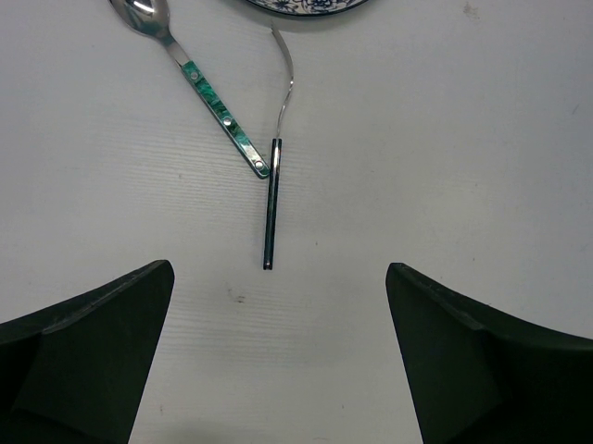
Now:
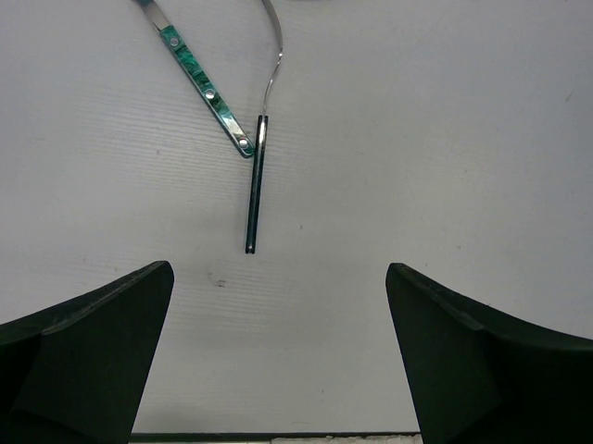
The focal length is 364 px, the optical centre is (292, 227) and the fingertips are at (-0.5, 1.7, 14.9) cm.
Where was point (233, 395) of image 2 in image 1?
[254, 410]
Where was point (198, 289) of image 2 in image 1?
[219, 304]
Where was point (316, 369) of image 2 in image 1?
[335, 384]
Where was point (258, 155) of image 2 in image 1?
[274, 176]
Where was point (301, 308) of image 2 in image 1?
[319, 323]
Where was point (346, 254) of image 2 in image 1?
[361, 269]
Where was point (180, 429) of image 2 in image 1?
out of view
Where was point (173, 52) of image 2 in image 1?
[193, 84]
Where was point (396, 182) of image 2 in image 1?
[407, 198]
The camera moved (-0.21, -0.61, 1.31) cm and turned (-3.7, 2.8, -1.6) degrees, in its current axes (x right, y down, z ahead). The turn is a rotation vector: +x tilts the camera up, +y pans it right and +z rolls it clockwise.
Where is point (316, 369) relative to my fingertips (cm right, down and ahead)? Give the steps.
Same point in image 1: (335, 384)
Lens distortion: small
Corrected for the turn = (335, 384) rotated by (3.7, -2.8, 1.6) degrees = (312, 357)
Disparity in y = 357 - 369 = -12 px
Pixels from centre = 357 - 227 = 130 px
Depth = (focal length × move down - pixels from centre × move ahead) / disparity = (364 × (-0.61) - 130 × 1.31) / (-12) = (-222.04 - 170.3) / (-12) = -392.34 / (-12) = 32.7 cm
Right of the camera ≈ 2.1 cm
Down from the camera ≈ 12.9 cm
From the fingertips = (right, down, depth) - fingertips = (2.1, 12.9, 32.7) - (-0.5, 1.7, 14.9) = (2.6, 11.2, 17.8) cm
Between the fingers? no
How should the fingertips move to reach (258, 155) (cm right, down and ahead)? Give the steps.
Same point in image 1: (274, 176)
Lens distortion: small
Corrected for the turn = (274, 176) rotated by (3.7, -2.8, 1.6) degrees = (258, 151)
Disparity in y = 151 - 155 = -4 px, too small to triangulate
Depth by eye ≈ 29.8 cm
Right of the camera = (x - centre x) × depth / focal length = (258 - 292) × 29.8 / 364 = -2.8 cm
Down from the camera = (y - centre y) × depth / focal length = (155 - 227) × 29.8 / 364 = -5.9 cm
From the fingertips = (right, down, depth) - fingertips = (-2.8, -5.9, 29.8) - (-0.5, 1.7, 14.9) = (-2.3, -7.6, 14.9) cm
Between the fingers? no
